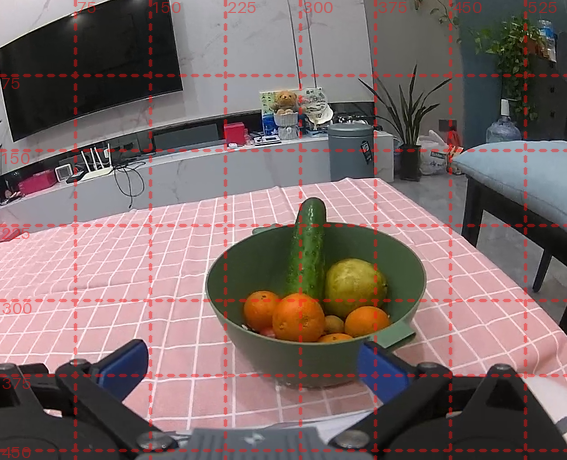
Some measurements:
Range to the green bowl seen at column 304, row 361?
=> 0.23 m.
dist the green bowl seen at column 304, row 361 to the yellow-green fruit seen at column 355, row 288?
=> 0.11 m.
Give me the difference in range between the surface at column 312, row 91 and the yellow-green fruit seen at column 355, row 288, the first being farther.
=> 1.72 m.
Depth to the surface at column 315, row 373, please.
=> 0.24 m.
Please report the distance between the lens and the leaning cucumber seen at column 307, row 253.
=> 0.34 m.
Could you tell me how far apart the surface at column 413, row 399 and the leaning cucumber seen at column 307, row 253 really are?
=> 0.27 m.
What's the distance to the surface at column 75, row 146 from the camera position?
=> 1.93 m.
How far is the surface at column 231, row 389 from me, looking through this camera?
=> 0.28 m.
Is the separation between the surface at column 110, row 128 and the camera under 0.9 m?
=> No.
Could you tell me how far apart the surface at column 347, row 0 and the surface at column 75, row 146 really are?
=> 2.08 m.
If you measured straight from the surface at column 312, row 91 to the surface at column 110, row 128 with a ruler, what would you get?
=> 1.34 m.
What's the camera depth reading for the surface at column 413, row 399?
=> 0.07 m.
